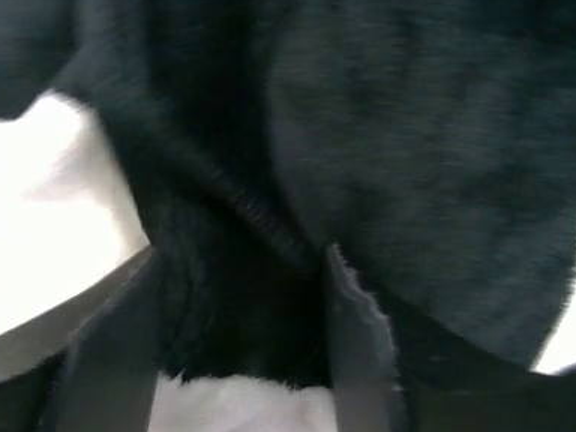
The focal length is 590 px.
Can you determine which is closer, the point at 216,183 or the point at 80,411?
the point at 80,411

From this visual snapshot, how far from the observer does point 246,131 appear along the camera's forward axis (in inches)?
5.05

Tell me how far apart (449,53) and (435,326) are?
0.180 ft

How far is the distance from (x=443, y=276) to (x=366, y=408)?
50mm

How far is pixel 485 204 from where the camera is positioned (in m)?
0.122

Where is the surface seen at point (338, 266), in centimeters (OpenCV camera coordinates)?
(1.1, 1.1, 12.5)

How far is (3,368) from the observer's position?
0.236 ft

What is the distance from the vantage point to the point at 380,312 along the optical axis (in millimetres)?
99

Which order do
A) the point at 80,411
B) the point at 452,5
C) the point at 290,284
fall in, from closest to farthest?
the point at 80,411 → the point at 452,5 → the point at 290,284

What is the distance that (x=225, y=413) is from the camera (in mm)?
139

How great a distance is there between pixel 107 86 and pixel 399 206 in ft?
0.223

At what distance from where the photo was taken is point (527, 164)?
11.8 cm

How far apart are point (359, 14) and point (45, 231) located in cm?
9.6

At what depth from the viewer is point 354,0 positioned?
11.9cm

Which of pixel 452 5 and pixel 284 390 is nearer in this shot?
pixel 452 5

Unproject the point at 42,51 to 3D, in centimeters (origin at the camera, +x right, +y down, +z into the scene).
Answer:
(-6.2, -4.2, 14.6)

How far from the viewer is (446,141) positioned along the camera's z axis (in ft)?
0.394

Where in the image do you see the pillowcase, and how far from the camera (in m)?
(420, 48), 0.117 m
